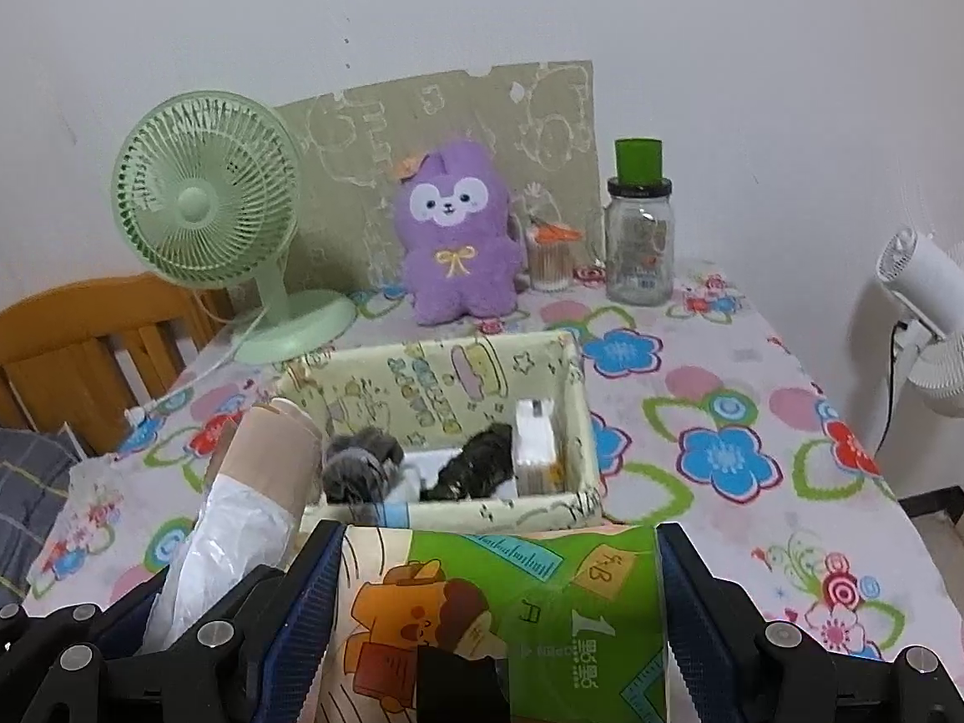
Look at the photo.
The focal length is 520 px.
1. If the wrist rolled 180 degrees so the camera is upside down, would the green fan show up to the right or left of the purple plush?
right
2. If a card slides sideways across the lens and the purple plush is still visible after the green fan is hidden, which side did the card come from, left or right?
left
